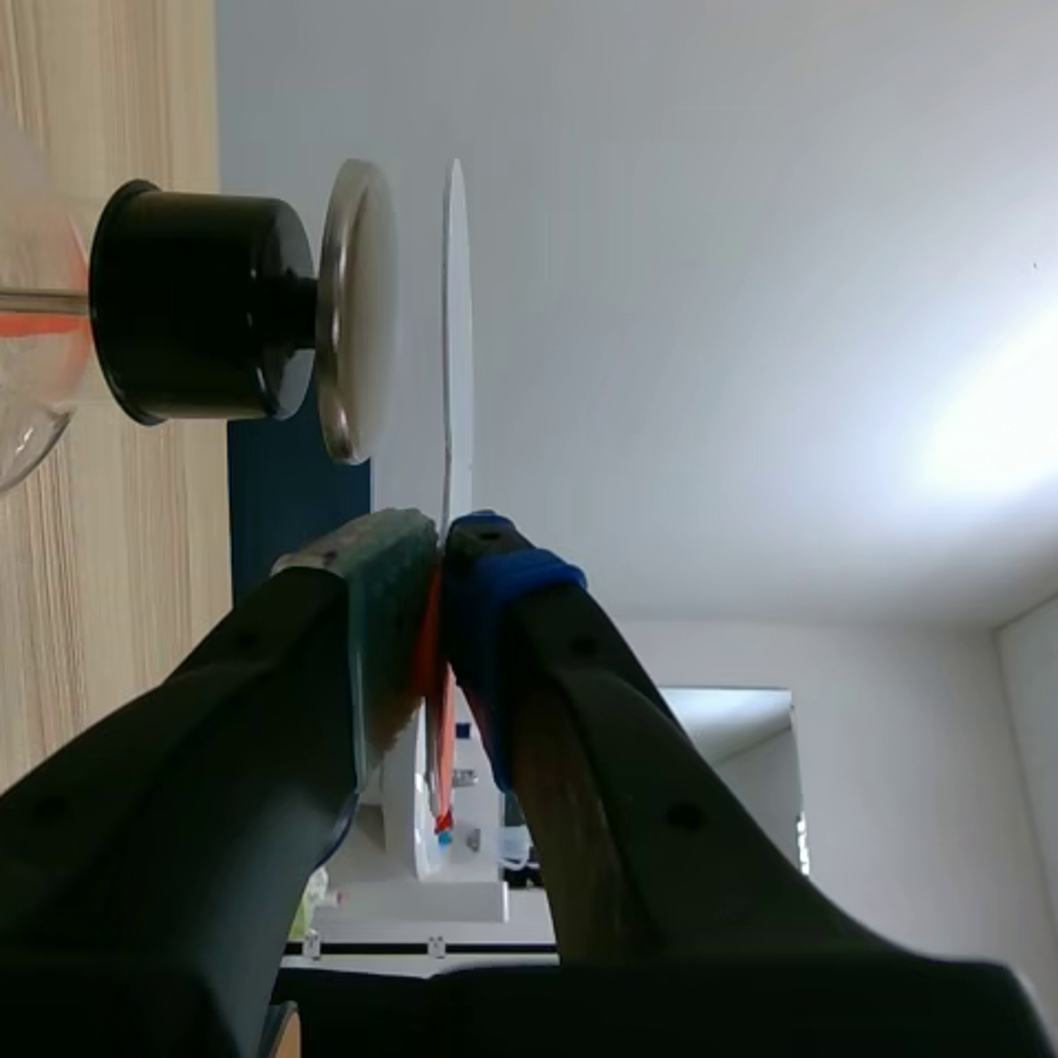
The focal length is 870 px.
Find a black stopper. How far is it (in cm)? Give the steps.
Pixel: (203, 287)
Edge pixels: (203, 195), (203, 417)
Size in the image = 417 - 195 = 222 px
Real size: about 3.5 cm
Distance from the camera = focal length * real size / size in the image = 870 * 3.5 / 222 = 13.7 cm
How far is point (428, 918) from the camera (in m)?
2.19
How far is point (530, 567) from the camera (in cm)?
10.5
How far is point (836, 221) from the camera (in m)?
1.25
